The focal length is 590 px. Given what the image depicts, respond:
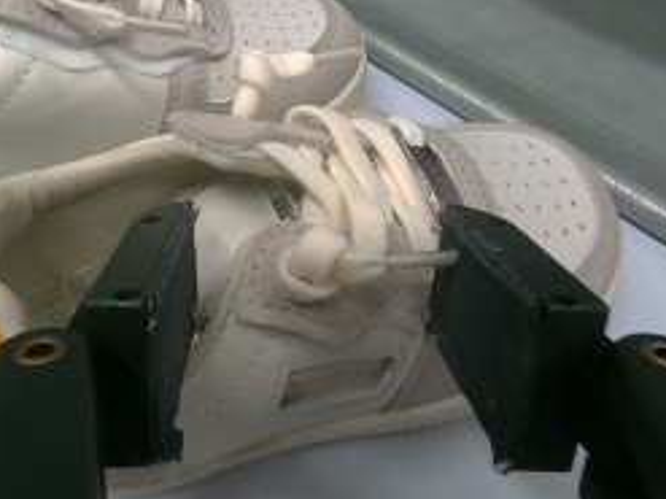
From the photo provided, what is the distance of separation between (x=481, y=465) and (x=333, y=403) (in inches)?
1.74

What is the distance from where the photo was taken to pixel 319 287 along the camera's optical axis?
0.351 feet

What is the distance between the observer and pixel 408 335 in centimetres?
10.5

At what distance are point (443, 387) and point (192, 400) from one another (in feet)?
0.177

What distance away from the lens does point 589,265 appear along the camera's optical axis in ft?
0.412

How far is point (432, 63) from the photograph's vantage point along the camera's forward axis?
220 mm

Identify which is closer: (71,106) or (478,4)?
(71,106)

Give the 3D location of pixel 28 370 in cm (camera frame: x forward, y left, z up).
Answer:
(5.9, 3.2, -1.3)

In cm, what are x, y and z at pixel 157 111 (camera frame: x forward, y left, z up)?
(14.3, 4.5, 3.5)

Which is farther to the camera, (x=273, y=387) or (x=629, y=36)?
(x=629, y=36)

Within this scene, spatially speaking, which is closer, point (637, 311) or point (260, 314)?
point (260, 314)

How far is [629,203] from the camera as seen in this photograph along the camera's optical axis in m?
0.188

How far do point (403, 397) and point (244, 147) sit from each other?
0.061m

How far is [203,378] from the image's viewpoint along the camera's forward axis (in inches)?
3.58

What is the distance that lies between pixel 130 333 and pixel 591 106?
193mm

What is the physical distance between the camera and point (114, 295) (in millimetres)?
69

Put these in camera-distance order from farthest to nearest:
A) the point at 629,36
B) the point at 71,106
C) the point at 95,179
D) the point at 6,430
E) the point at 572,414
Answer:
the point at 629,36, the point at 71,106, the point at 95,179, the point at 572,414, the point at 6,430

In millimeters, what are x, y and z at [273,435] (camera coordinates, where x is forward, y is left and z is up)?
(125, 13, -39)

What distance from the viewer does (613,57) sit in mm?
229

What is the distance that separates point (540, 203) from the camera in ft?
0.450

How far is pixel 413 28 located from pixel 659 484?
0.204 m

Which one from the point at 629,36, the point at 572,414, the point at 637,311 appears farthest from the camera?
the point at 629,36

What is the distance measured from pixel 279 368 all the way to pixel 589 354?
5.6 cm
